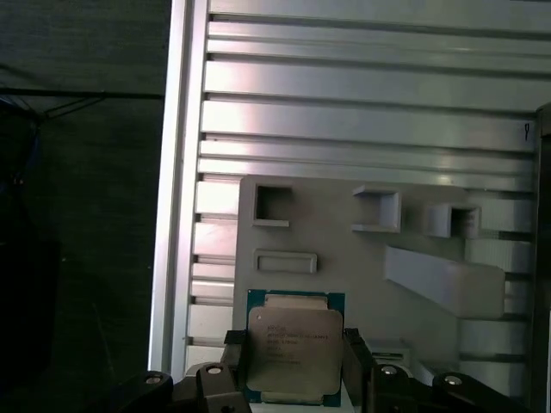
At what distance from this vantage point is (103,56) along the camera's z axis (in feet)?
3.94

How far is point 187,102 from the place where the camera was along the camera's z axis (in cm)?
33.9

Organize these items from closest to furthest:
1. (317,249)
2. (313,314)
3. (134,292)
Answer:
(313,314) < (317,249) < (134,292)

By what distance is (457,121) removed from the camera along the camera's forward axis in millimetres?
335

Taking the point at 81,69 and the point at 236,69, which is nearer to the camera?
the point at 236,69

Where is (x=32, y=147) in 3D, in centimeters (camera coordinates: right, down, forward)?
(-80.2, -20.8, 112.1)

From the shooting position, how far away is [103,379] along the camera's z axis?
1153 mm

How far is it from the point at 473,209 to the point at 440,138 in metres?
0.08

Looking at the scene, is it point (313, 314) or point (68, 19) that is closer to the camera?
point (313, 314)

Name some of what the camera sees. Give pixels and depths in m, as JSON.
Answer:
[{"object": "grey holder plate", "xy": [344, 249], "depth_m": 0.325}, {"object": "grey moulded fixture plate", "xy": [344, 272], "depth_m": 0.324}, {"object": "cpu", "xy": [293, 344], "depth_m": 0.152}]

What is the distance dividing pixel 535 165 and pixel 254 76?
28.5 cm

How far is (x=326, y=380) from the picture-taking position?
0.15 meters

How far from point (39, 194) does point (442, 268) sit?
1340 millimetres

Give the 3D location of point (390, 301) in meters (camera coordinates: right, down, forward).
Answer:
(0.111, 0.087, 0.324)

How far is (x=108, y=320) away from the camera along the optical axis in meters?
1.16

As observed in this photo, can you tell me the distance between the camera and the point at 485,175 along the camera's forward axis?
1.094ft

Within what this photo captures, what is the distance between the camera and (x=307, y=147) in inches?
13.20

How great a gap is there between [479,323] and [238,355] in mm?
299
